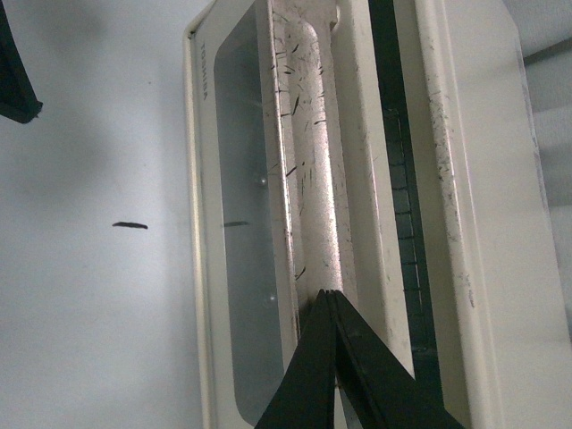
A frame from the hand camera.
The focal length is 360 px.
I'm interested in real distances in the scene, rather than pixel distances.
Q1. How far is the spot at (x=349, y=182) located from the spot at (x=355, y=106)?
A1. About 1.0 inches

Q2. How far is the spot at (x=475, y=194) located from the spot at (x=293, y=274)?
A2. About 3.2 inches

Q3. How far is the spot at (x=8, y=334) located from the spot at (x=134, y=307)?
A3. About 2.7 inches

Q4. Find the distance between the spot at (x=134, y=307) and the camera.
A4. About 9.5 inches

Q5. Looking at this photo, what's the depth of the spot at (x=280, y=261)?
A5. About 4.1 inches

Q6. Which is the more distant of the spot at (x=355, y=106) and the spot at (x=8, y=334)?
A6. The spot at (x=8, y=334)

